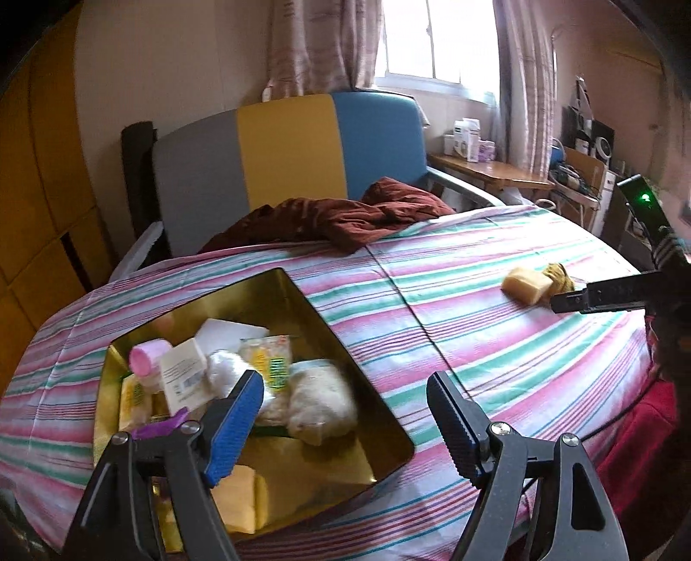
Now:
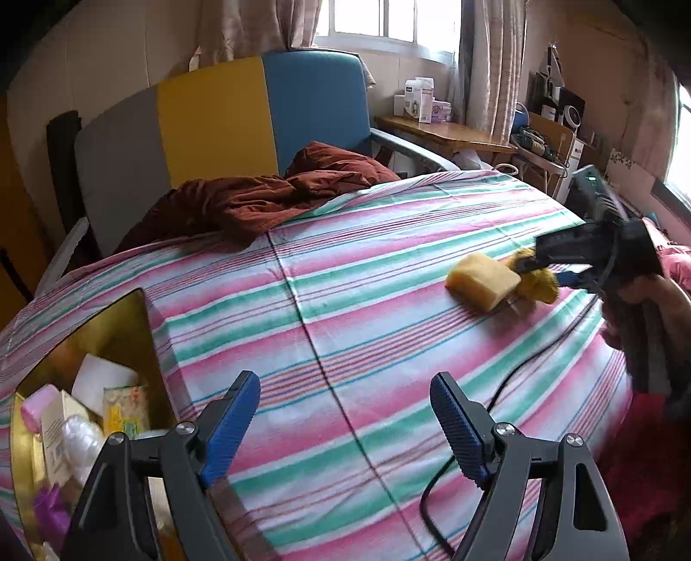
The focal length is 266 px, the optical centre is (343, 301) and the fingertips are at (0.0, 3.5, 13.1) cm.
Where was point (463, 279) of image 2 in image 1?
[513, 282]
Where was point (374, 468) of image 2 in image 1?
[467, 392]
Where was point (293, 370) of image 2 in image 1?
[405, 332]
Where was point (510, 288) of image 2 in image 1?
[545, 288]
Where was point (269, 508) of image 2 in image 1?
[398, 419]
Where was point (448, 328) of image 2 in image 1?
[505, 314]
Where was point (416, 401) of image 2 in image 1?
[489, 354]
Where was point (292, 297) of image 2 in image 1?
[396, 289]
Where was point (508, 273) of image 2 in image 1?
[544, 277]
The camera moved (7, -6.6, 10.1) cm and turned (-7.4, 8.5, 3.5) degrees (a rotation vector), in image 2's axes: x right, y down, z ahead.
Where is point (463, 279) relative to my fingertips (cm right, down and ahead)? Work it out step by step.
In image 1: (513, 282)
Lens distortion: too large to triangulate
Estimated depth ~ 27.2 cm
Right of the camera ~ 13.2 cm
Down from the camera ~ -2.4 cm
Offset = (right, down, depth) - fingertips = (13.2, -2.4, 27.2) - (0.0, 3.5, 13.1) = (13.2, -5.9, 14.1) cm
Would closing now pinch that exact spot? no
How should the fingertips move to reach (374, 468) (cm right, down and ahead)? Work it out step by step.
In image 1: (467, 392)
Lens distortion: too large to triangulate
Estimated depth ~ 16.1 cm
Right of the camera ~ 2.1 cm
Down from the camera ~ 11.9 cm
Offset = (right, down, depth) - fingertips = (2.1, 11.9, 16.1) - (0.0, 3.5, 13.1) = (2.1, 8.4, 3.0) cm
Would closing now pinch that exact spot? no
